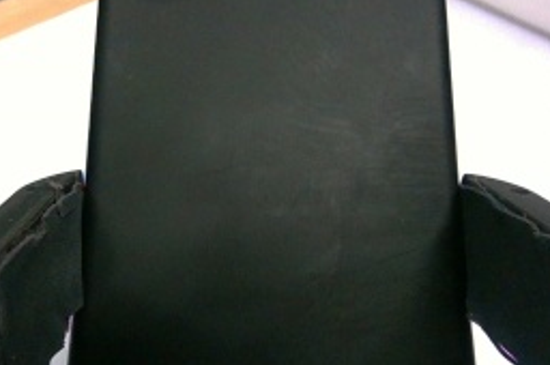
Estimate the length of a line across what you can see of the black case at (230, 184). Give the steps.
Actual size ~ 7.2 cm
Edges: (89, 184), (456, 184)
Size in pixels = 456 - 89 = 367 px
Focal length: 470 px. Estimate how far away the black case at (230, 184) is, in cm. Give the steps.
Depth = focal length * actual size / size in pixels = 470 * 7.2 / 367 = 9.2 cm
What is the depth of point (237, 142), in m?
0.09
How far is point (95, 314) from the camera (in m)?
0.09
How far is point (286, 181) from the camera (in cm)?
9.0
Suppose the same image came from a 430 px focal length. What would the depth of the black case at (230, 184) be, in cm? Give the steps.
Depth = focal length * actual size / size in pixels = 430 * 7.2 / 367 = 8.4 cm
